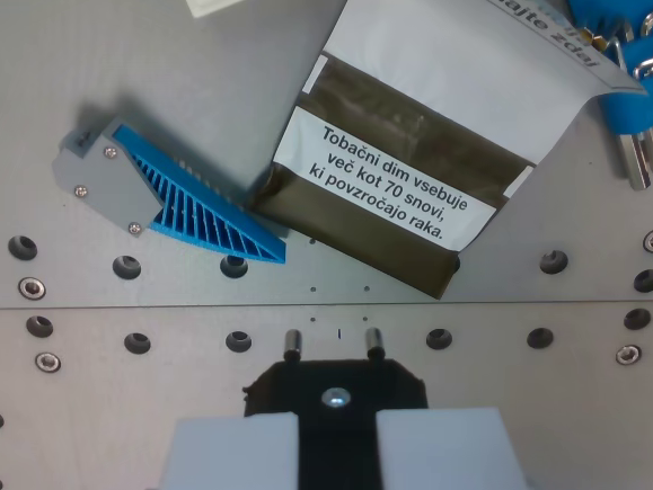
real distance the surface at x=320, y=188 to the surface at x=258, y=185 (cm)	4.2
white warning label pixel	x=391, y=183
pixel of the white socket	Not in this picture
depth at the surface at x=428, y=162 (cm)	41.3
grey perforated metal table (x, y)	x=499, y=397
